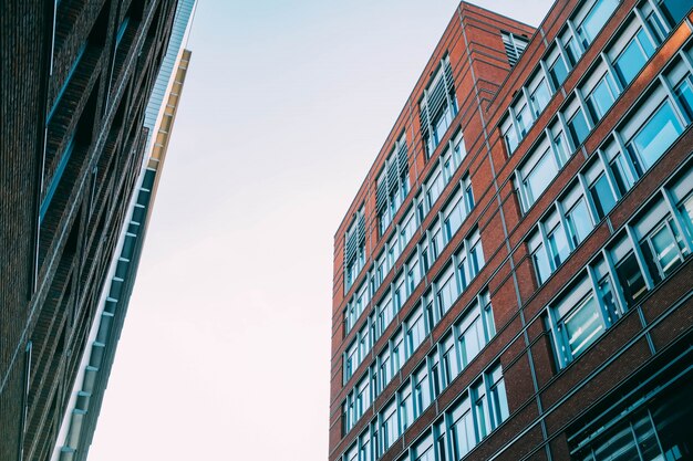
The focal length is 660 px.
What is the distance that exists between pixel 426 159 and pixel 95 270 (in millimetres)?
18620

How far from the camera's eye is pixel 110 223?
21375 millimetres

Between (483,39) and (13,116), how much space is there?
2752cm

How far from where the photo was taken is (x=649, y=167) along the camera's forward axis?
16.6 m

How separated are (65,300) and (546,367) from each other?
12453mm

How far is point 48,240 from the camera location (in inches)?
404

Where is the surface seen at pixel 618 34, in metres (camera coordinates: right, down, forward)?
(7.98, -5.75, 19.39)

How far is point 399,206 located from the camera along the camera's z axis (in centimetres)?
3603

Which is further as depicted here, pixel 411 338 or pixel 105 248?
pixel 411 338

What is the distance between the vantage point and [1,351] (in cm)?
840

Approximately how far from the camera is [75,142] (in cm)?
1141

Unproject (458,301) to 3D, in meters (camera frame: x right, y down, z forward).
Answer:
(4.30, 2.71, 25.28)

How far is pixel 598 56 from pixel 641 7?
1.91 metres

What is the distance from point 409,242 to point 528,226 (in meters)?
11.9

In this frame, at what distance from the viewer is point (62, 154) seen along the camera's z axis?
10016 mm

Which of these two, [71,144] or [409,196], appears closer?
[71,144]

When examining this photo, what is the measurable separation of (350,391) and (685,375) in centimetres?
2410

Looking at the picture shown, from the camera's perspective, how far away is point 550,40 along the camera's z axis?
23.4 meters

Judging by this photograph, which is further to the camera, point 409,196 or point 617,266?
point 409,196

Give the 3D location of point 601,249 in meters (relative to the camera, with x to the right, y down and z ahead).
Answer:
(6.72, 0.50, 17.39)

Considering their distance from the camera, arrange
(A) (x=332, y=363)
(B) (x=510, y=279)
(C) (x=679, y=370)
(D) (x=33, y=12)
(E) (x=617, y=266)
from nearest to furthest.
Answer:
(D) (x=33, y=12) → (C) (x=679, y=370) → (E) (x=617, y=266) → (B) (x=510, y=279) → (A) (x=332, y=363)

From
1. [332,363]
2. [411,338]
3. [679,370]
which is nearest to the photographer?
[679,370]

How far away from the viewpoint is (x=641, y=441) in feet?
47.0
